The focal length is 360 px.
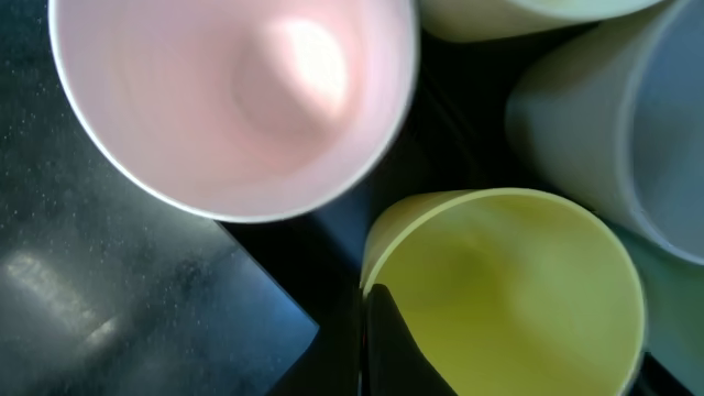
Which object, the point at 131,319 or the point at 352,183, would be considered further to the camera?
the point at 131,319

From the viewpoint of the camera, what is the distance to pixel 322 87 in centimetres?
15.0

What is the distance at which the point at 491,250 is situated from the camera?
0.517 ft

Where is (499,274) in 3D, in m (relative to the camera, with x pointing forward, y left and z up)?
(0.155, -0.068, -0.033)

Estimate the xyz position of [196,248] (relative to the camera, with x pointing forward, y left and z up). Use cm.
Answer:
(17.5, 7.3, -2.4)

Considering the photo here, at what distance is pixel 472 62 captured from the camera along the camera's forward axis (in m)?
0.16

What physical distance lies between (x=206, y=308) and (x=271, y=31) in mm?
136

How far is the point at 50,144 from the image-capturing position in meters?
0.16

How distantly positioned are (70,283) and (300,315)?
4.51 inches

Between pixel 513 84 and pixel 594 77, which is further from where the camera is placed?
pixel 513 84

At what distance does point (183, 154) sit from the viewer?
93 mm

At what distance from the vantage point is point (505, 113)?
0.554 ft

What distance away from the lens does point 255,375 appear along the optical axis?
0.19 metres

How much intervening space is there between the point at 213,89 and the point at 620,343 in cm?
15.3

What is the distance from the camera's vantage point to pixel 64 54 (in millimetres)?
71

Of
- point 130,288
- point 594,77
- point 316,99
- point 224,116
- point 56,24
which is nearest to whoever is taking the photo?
point 56,24

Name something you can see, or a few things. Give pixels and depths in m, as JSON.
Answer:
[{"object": "pale pinkish cup", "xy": [232, 100], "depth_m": 0.139}]
